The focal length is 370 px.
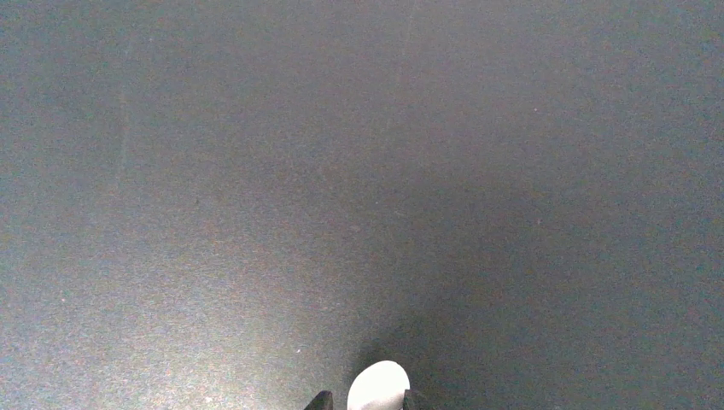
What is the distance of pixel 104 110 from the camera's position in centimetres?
14.4

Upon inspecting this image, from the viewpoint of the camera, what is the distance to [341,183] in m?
0.133

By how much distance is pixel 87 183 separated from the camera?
0.139 meters

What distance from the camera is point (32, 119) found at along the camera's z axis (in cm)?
14.5

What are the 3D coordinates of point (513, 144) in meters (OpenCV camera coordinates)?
(0.056, -0.022, 0.131)

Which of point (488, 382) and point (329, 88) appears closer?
point (488, 382)

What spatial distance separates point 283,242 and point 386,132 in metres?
0.054

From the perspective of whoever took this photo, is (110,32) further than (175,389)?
Yes

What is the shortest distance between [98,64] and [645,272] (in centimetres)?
21.7

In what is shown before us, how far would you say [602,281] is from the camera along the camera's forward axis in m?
0.122

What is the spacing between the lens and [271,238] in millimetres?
131

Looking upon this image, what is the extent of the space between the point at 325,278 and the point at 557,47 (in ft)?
0.394

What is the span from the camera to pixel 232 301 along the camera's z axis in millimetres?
129

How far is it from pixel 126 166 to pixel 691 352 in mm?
205

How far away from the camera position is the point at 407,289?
12.6 cm

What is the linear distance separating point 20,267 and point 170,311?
2.40 inches

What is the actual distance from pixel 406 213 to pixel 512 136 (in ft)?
0.155

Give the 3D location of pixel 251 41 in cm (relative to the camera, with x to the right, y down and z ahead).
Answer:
(-4.2, -6.5, 14.5)

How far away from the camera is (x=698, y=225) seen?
0.404ft

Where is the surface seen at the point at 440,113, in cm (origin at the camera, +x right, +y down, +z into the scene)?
(3.0, -3.4, 13.5)
